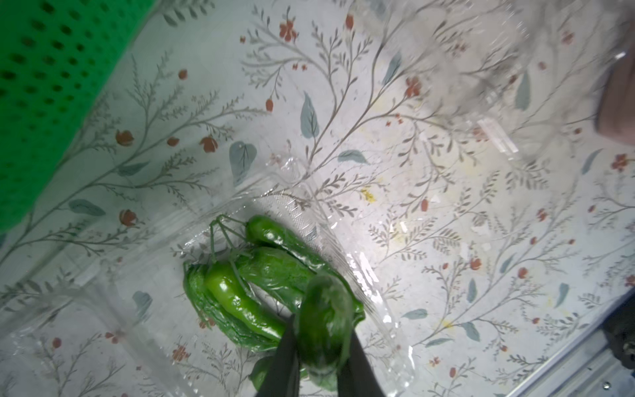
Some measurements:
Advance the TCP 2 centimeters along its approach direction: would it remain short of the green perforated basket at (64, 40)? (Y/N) Y
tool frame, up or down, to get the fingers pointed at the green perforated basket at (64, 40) Move up.
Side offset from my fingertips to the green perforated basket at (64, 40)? 115 millimeters to the left or so.
